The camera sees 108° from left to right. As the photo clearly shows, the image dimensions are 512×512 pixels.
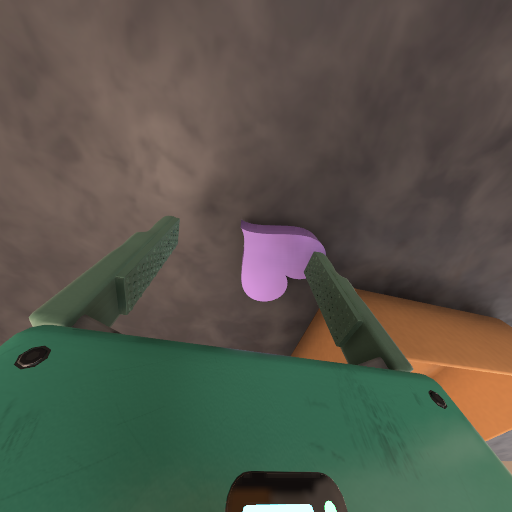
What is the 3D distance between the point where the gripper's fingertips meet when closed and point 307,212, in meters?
0.072

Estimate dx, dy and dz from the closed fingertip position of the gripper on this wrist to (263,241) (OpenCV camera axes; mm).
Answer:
(13, -6, 18)

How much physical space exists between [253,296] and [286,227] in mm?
79

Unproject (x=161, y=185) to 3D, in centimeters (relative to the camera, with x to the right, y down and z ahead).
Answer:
(-8.1, -6.0, 15.8)

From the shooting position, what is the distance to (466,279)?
0.226 m

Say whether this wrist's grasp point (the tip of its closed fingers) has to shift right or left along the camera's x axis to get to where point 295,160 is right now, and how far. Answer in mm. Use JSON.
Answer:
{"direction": "right", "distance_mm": 39}

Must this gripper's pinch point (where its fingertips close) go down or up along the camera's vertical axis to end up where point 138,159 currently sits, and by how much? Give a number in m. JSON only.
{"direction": "up", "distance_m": 0.071}

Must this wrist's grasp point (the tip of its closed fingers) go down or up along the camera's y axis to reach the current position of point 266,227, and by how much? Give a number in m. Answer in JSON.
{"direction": "up", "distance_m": 0.021}

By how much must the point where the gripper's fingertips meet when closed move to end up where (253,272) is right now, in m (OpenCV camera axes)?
(0.004, 0.022, 0.034)

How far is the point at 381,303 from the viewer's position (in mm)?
206

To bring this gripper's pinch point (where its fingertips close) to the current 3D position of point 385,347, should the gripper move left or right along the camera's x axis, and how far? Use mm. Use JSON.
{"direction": "right", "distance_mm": 62}

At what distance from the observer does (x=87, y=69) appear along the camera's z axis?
121mm

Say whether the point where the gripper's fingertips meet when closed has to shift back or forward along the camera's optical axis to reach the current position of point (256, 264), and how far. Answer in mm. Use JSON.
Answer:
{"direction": "forward", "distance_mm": 30}

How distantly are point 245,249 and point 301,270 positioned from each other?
0.060m

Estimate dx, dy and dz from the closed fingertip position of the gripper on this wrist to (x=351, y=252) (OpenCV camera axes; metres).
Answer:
(0.110, 0.003, 0.054)

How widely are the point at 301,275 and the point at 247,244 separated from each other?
0.064 meters

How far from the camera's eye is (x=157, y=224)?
0.375ft

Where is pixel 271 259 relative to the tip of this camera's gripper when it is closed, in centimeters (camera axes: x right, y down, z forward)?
(2.1, 1.0, 2.8)

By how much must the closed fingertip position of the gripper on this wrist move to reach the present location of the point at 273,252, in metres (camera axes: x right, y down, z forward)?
(0.023, 0.003, 0.024)

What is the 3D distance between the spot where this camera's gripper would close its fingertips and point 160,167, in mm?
98
